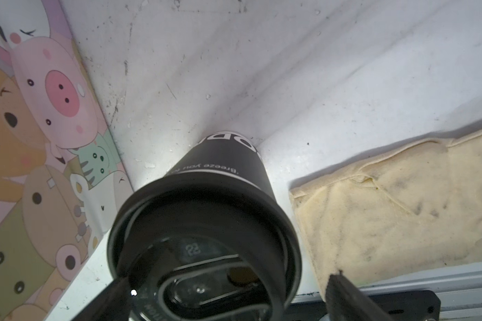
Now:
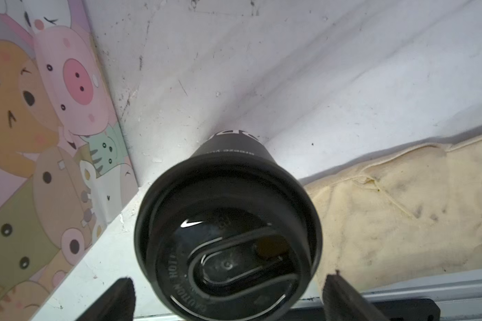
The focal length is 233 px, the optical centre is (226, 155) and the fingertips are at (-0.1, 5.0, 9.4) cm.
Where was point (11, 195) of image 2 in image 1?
[0, 222]
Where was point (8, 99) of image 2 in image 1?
out of view
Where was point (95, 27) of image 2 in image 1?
[76, 32]
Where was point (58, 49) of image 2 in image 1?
[39, 61]
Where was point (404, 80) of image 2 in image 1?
[404, 74]
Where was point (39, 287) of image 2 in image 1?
[36, 308]
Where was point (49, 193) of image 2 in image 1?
[40, 214]
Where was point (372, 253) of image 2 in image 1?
[371, 249]
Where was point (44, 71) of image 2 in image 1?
[25, 87]
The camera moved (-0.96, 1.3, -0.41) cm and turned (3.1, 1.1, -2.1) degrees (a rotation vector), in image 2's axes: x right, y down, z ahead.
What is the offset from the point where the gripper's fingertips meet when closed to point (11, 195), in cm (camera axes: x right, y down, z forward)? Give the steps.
In image 1: (0, 222)
Lens distortion: small
Without the rotation = (0, 222) rotated by (-3.1, -1.1, 2.1) degrees = (-15, 229)
Disparity in y = 229 - 195 = 34 px
Pixels from centre = 229 - 155 = 74 px
Depth = (focal length · move down - pixels from centre · move ahead) / disparity = (233 · 1.3 - 74 · (-0.41)) / 34 = (302.9 - (-30.34)) / 34 = 333.24 / 34 = 9.8 cm
Right of the camera = (x - centre x) · depth / focal length = (11 - 226) · 9.8 / 233 = -9.0 cm
Down from the camera = (y - centre y) · depth / focal length = (195 - 155) · 9.8 / 233 = 1.7 cm
From the fingertips = (right, down, depth) - fingertips = (-9.0, 1.7, 9.8) - (-0.1, 5.0, 9.4) = (-8.9, -3.3, 0.4) cm
Between the fingers? no
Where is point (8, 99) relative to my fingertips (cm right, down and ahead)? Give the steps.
In image 1: out of view, so can't triangulate
Depth ≈ 10.9 cm
Right of the camera = (x - centre x) · depth / focal length = (8 - 226) · 10.9 / 233 = -10.2 cm
Down from the camera = (y - centre y) · depth / focal length = (99 - 155) · 10.9 / 233 = -2.6 cm
From the fingertips = (right, down, depth) - fingertips = (-10.2, -2.6, 10.9) - (-0.1, 5.0, 9.4) = (-10.1, -7.6, 1.5) cm
Between the fingers? no
